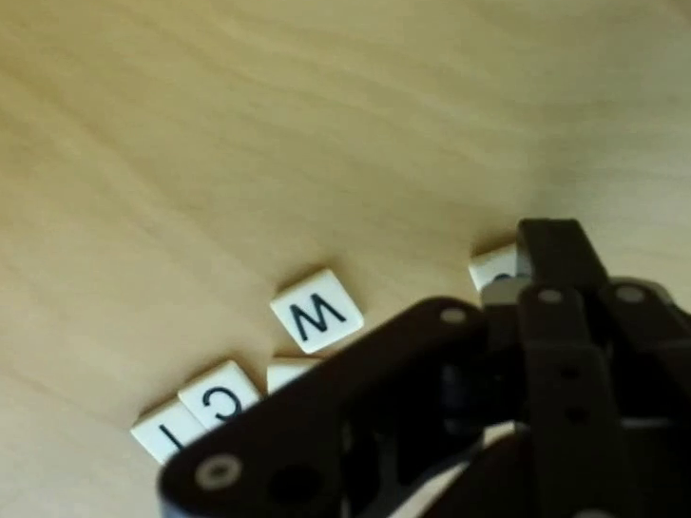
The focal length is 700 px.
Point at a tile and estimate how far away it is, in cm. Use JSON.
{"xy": [219, 395], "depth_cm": 19.2}
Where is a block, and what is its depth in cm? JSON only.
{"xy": [316, 310], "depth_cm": 18.1}
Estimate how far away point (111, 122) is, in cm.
17.0
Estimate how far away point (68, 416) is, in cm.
20.1
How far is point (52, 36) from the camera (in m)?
0.164
